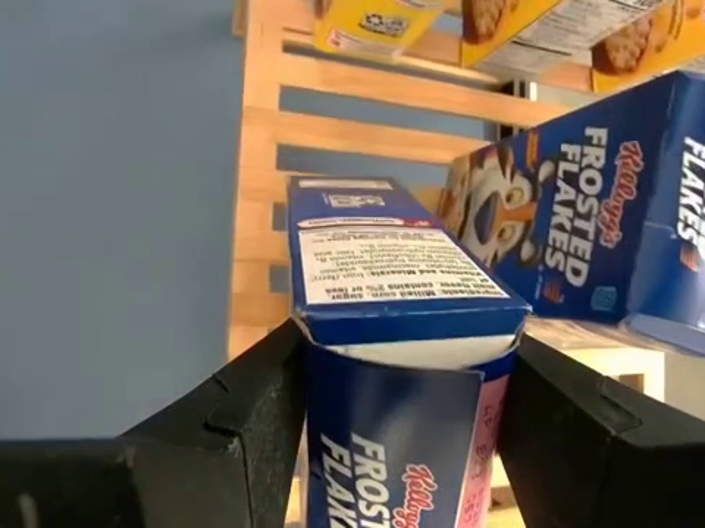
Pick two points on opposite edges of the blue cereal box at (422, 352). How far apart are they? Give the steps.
Real size: about 3.5 cm
Endpoints: (307, 352), (513, 352)
Size in the image = 513 - 307 = 206 px
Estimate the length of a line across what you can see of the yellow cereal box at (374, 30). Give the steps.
Real size: about 4.9 cm
Endpoints: (315, 30), (426, 30)
Size in the image = 426 - 315 = 111 px
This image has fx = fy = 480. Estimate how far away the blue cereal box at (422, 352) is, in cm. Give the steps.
Distance from the camera = focal length * real size / size in the image = 480 * 3.5 / 206 = 8.2 cm
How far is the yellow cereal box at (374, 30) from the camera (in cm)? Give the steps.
Distance from the camera = focal length * real size / size in the image = 480 * 4.9 / 111 = 21.2 cm
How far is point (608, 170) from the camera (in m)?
0.139
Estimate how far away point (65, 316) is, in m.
0.333
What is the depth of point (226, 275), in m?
0.373
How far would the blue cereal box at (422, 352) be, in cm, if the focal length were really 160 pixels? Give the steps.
Distance from the camera = focal length * real size / size in the image = 160 * 3.5 / 206 = 2.7 cm
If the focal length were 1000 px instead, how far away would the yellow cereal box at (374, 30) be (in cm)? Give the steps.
Distance from the camera = focal length * real size / size in the image = 1000 * 4.9 / 111 = 44.1 cm
